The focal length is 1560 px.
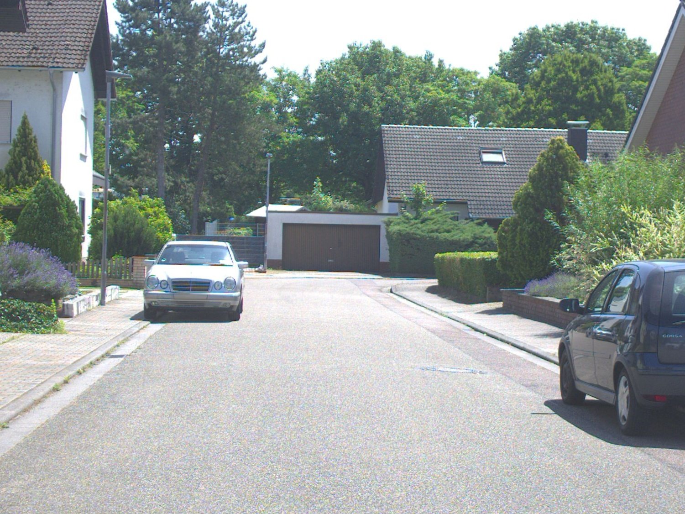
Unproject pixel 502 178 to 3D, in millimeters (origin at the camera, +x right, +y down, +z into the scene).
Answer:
(7312, -3547, 71258)

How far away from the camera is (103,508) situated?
8533 mm

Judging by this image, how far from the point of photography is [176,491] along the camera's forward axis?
9188mm

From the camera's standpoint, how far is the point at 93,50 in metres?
47.8

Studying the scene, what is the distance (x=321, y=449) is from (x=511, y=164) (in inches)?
2460

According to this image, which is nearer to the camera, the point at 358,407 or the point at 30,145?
the point at 358,407

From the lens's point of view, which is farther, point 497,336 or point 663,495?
point 497,336

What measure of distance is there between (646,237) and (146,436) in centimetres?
1640

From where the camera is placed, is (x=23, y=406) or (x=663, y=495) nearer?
(x=663, y=495)

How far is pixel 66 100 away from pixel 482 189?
2724cm

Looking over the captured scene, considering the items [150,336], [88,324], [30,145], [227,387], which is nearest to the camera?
[227,387]

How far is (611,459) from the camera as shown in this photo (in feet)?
36.1

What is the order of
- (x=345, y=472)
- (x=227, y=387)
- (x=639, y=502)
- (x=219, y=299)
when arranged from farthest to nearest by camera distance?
(x=219, y=299)
(x=227, y=387)
(x=345, y=472)
(x=639, y=502)

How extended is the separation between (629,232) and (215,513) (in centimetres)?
1929

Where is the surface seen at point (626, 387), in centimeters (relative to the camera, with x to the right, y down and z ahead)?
(237, 108, 1306)

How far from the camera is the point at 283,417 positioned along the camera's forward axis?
12.8 m

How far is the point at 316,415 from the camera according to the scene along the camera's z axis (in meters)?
13.0

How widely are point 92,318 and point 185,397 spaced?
471 inches

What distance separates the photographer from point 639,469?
10527mm

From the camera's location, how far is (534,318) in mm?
30460

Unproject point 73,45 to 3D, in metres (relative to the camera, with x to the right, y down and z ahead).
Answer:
(-8.25, -6.42, 47.89)

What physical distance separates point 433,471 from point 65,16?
42053 millimetres

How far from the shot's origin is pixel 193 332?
76.2 ft
